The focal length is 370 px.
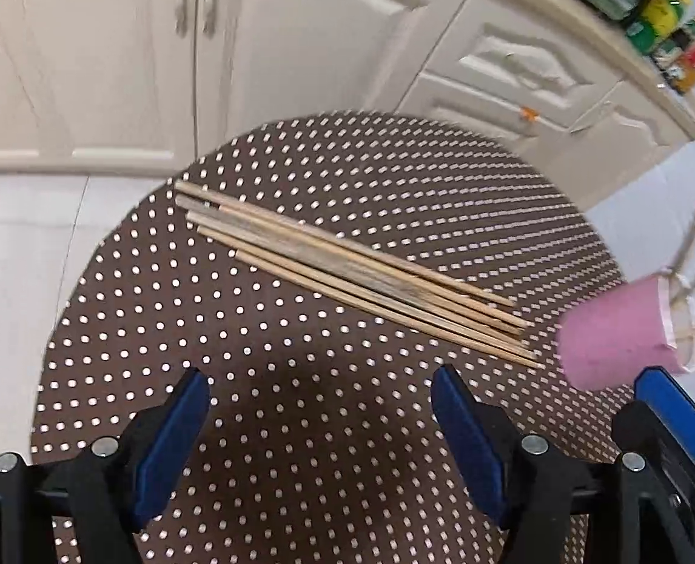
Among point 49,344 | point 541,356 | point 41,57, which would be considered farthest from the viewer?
point 41,57

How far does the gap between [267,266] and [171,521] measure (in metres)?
0.159

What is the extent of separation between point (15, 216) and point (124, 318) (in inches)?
39.13

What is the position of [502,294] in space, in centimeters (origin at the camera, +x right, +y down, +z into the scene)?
(11.8, 0.9, 26.9)

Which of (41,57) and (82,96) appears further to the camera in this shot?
(82,96)

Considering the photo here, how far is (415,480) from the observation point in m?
0.206

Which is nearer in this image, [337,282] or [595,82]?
[337,282]

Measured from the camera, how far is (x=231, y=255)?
213 mm

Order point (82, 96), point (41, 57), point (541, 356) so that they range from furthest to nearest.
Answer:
point (82, 96)
point (41, 57)
point (541, 356)

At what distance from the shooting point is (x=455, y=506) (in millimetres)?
207

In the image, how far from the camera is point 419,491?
203mm

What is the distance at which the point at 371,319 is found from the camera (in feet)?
0.750

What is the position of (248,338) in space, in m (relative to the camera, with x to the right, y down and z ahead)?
(-0.054, 0.031, 0.202)

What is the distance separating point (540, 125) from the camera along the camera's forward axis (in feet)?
2.343

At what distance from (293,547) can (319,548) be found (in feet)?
0.051

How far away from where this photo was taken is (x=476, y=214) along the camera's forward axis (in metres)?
0.286

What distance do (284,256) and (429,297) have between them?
0.098m

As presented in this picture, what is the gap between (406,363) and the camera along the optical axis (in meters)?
0.227

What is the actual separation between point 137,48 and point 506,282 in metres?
0.663

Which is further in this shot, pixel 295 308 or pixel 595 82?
pixel 595 82

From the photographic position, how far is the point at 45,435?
145mm

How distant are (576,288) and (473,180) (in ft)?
0.461

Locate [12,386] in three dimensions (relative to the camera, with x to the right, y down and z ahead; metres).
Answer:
(-0.822, 0.269, 0.622)
